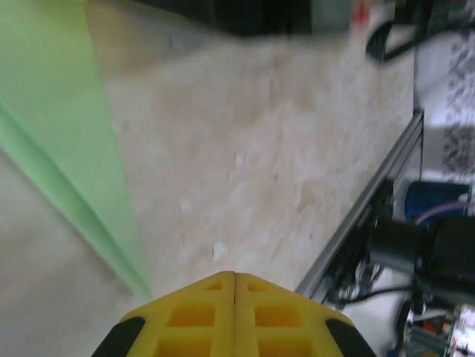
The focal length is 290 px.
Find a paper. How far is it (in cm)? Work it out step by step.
Position in the image: (67, 134)
Endpoints: (17, 164), (115, 140)
Size in pixels = sqrt((115 - 17)**2 + (164 - 140)**2) = 101 px
Actual size ~ 3.6 cm
Depth = focal length * actual size / size in pixels = 290 * 3.6 / 101 = 10.3 cm
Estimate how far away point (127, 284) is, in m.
0.14
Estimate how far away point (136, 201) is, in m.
0.14
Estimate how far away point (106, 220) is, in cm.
12.5
